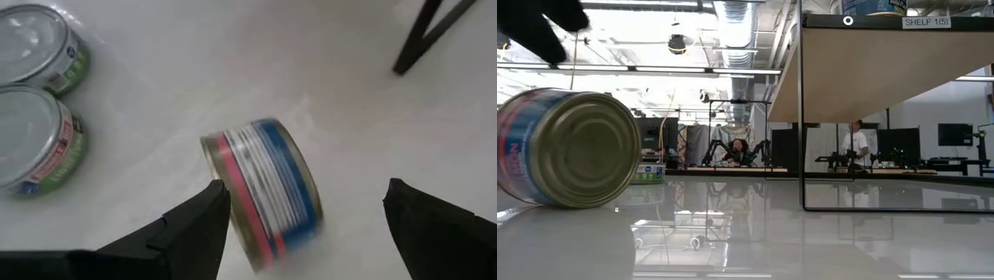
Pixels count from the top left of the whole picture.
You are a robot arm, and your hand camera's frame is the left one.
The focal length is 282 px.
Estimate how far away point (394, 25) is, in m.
0.277
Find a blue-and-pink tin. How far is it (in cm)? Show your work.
Pixel: (265, 191)
Edges: (242, 127), (292, 249)
Apparent size = sqrt((292 - 242)**2 + (249 - 127)**2) = 132 px
Actual size ~ 6.8 cm
Depth = focal length * actual size / apparent size = 282 * 6.8 / 132 = 14.5 cm
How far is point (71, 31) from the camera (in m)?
0.247
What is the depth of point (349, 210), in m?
0.214
